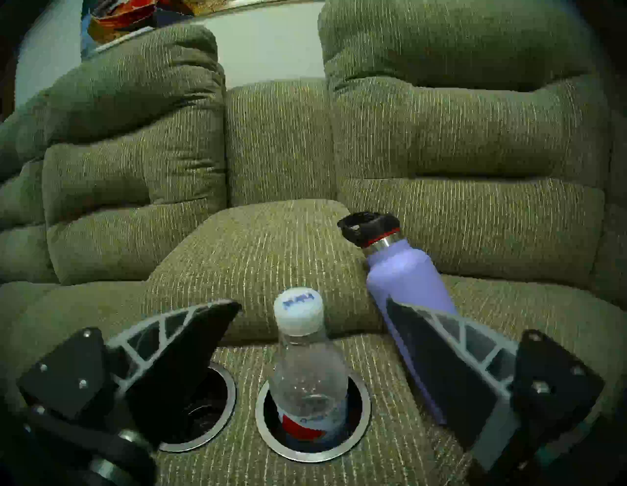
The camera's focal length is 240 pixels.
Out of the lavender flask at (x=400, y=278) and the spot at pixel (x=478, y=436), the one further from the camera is the lavender flask at (x=400, y=278).
